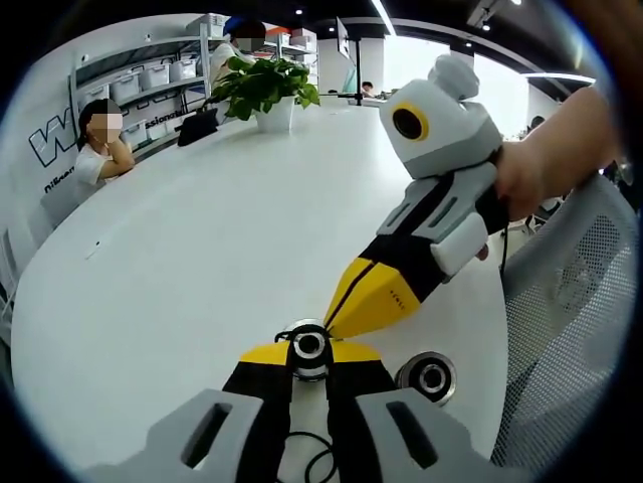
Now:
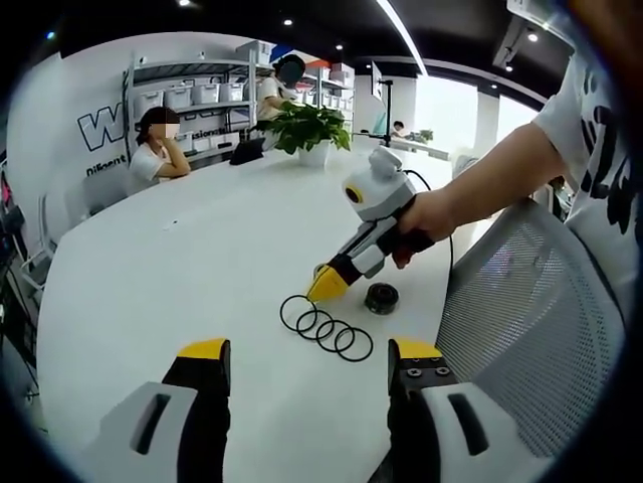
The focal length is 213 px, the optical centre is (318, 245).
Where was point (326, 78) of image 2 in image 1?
[286, 44]
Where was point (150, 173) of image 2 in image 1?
[92, 176]
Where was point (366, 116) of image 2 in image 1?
[332, 77]
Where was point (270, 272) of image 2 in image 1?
[204, 337]
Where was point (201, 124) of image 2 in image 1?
[155, 110]
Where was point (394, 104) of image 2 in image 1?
[362, 62]
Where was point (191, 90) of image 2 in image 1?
[138, 76]
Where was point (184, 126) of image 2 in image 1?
[136, 115]
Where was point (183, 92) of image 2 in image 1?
[130, 79]
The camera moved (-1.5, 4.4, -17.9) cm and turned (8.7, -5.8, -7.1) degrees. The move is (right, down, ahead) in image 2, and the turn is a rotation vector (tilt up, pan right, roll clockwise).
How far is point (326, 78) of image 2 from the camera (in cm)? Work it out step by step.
In image 1: (286, 44)
Lens distortion: too large to triangulate
Depth by eye: about 294.8 cm
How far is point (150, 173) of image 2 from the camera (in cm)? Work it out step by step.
In image 1: (92, 176)
Lens distortion: too large to triangulate
Depth by eye: about 78.9 cm
